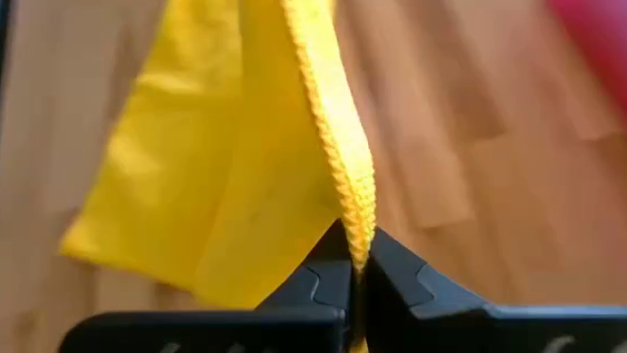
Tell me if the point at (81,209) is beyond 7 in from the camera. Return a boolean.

True

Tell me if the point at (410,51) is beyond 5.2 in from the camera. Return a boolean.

True

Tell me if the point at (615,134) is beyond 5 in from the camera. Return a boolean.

True

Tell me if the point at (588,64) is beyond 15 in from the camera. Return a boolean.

False

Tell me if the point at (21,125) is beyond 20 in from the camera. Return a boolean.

False

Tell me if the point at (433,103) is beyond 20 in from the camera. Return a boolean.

False

